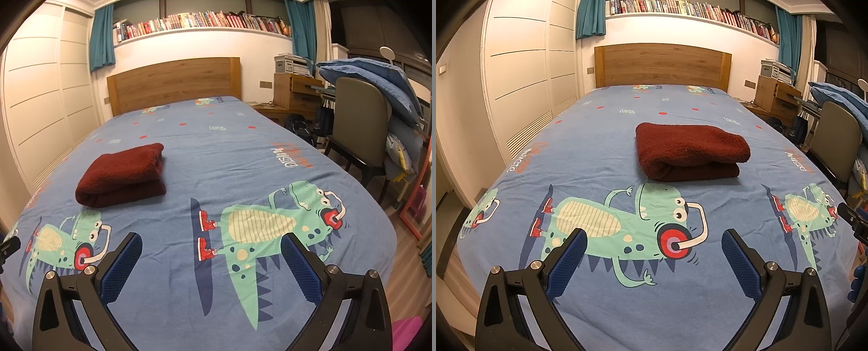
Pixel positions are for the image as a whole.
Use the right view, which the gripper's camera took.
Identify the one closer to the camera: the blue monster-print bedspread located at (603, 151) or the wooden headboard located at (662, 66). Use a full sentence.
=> Measured from the camera, the closer of the blue monster-print bedspread located at (603, 151) and the wooden headboard located at (662, 66) is the blue monster-print bedspread.
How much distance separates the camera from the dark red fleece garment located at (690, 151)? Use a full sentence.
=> The estimated depth of the dark red fleece garment located at (690, 151) from the camera is 34.1 cm.
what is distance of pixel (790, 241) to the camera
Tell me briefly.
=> Along the camera's viewing axis, pixel (790, 241) is 24.4 cm out.
